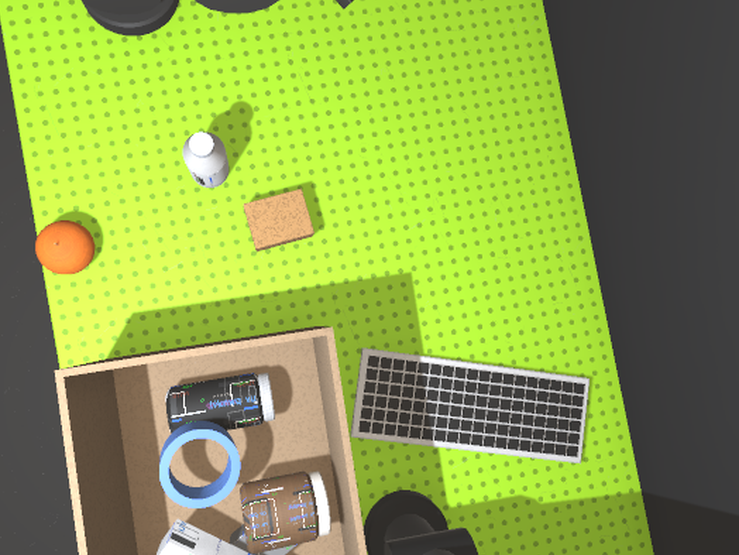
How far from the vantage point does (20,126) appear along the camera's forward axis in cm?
87.5

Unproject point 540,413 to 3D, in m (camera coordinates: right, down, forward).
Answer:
(0.259, 0.205, 0.956)

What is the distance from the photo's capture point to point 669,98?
0.778 metres

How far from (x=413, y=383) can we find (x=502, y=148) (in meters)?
0.391

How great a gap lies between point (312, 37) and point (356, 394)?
54.1cm

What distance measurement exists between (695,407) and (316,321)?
52.3cm

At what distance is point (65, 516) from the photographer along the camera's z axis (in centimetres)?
153.8

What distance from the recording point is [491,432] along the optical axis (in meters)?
0.941

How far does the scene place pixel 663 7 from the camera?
2.494 feet

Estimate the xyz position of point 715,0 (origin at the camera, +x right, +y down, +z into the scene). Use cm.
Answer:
(36.8, -29.4, 68.3)

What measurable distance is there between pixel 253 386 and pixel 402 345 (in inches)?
9.31

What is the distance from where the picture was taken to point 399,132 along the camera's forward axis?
968mm

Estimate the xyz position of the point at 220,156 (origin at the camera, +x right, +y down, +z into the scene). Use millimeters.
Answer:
(-195, -159, 821)

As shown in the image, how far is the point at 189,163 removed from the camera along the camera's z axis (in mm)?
816

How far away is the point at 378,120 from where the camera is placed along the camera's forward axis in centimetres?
96.4

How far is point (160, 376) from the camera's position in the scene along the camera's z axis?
88.0cm
